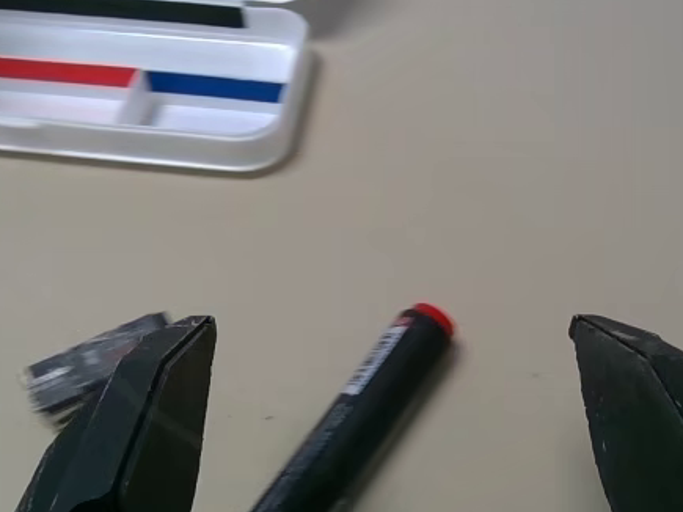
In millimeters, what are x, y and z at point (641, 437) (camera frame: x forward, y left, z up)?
(90, -45, -27)

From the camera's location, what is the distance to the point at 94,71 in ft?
0.870

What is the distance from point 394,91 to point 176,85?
3.53 inches

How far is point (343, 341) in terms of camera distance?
18.5cm

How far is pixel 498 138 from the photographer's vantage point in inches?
9.40

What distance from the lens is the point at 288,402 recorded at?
173mm

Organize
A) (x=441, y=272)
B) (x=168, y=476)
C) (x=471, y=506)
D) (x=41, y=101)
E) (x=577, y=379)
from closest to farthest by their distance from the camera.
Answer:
(x=168, y=476) < (x=471, y=506) < (x=577, y=379) < (x=441, y=272) < (x=41, y=101)

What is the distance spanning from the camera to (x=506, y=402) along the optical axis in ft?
0.561

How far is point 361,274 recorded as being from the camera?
0.201 metres

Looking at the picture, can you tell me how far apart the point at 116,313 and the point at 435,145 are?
0.425ft

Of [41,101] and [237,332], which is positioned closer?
[237,332]

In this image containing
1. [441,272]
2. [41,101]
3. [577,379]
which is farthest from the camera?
[41,101]

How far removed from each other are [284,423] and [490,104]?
155 mm

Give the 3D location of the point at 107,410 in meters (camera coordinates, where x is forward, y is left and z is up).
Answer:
(0.085, 0.033, -0.022)

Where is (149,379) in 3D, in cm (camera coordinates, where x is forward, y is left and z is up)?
(9.2, 2.9, -1.9)

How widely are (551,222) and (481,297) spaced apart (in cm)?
4.2

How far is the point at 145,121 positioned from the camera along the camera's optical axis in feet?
0.819

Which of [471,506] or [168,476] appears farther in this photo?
[471,506]

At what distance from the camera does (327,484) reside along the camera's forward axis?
15.0 cm

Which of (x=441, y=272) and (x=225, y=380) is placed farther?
(x=441, y=272)

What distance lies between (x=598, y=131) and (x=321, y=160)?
0.354 ft

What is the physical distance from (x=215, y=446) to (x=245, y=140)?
11.2 cm

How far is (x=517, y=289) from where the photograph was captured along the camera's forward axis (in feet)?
0.641
